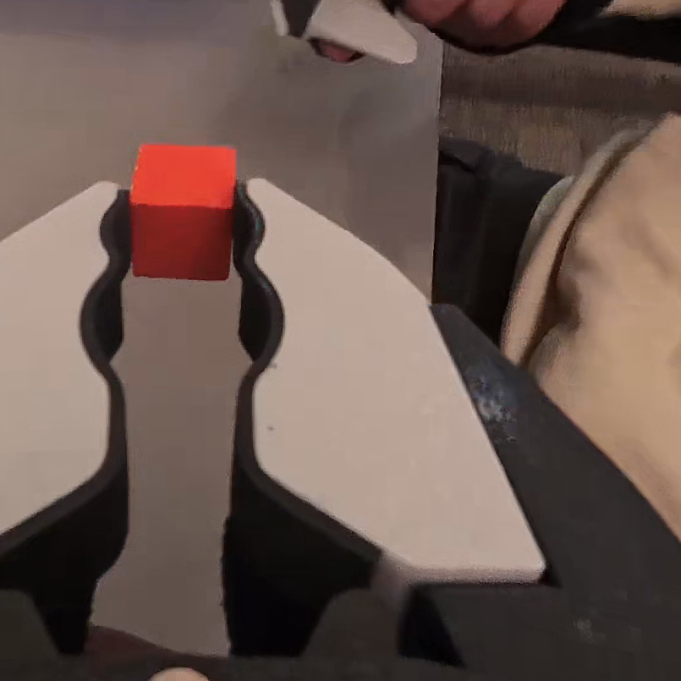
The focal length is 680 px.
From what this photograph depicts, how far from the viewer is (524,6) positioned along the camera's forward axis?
0.29 m

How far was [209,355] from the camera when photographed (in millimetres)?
284

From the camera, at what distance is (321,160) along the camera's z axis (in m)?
0.34

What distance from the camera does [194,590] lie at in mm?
241

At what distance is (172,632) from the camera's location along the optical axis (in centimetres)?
23.4

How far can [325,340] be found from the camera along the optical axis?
91mm
